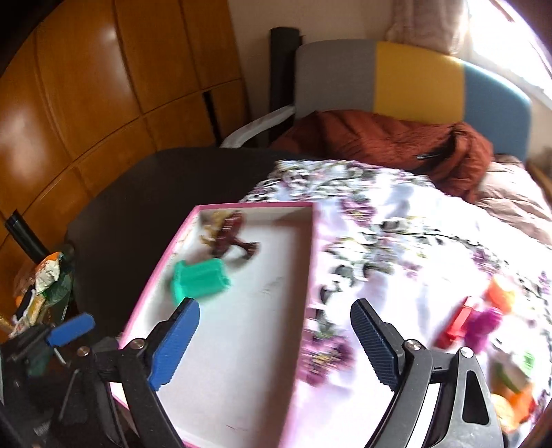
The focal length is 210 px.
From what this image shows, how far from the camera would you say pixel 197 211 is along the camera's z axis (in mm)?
314

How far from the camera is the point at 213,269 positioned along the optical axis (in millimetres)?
215

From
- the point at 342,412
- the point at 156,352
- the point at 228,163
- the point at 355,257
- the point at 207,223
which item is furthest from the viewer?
the point at 228,163

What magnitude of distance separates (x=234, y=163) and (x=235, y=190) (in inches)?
4.73

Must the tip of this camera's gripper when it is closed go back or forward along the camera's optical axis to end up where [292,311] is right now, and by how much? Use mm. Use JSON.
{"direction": "forward", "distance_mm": 76}

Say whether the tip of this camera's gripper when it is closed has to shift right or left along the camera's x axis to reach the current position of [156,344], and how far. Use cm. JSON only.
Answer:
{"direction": "left", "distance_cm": 4.8}

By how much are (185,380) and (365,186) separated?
37.2 cm

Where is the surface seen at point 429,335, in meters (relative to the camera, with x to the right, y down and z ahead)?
(0.159, 0.097, 0.160)

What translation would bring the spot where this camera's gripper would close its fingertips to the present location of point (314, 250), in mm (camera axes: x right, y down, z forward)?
(41, -27, 91)

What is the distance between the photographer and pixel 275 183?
37.3 centimetres

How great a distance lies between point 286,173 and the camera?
36.8cm

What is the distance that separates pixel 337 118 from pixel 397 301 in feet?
2.185

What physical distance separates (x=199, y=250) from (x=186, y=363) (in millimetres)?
157

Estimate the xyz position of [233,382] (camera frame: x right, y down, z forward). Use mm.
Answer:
(-38, 131, 162)

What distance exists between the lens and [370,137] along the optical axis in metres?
0.537

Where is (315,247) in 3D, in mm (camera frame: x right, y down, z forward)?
(43, 6, 221)

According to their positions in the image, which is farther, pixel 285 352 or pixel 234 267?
pixel 234 267

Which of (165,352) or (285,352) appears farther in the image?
(285,352)

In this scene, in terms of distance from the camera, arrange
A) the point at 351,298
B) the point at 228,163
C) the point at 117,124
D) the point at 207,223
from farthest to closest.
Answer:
the point at 117,124
the point at 228,163
the point at 207,223
the point at 351,298

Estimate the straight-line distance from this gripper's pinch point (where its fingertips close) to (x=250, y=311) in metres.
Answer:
0.094

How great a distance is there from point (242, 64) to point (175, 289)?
4.852 ft

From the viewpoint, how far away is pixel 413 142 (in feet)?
1.569

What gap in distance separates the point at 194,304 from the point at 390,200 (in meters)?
0.323

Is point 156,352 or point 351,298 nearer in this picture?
point 156,352

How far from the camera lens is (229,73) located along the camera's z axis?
3.246 feet

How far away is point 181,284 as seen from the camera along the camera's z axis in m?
0.209

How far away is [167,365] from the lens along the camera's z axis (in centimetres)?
6.6
